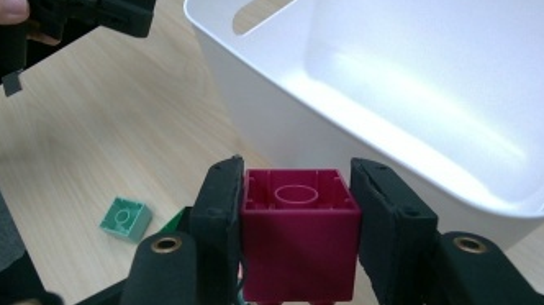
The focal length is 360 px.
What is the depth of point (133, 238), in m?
0.307
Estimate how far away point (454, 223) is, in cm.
15.6
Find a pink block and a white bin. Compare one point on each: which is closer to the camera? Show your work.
Pink block: pixel (299, 209), depth ≈ 9.2 cm
White bin: pixel (426, 68), depth ≈ 33.5 cm
Compare the depths: 9.2 < 33.5
Answer: pink block
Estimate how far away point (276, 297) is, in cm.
9.4
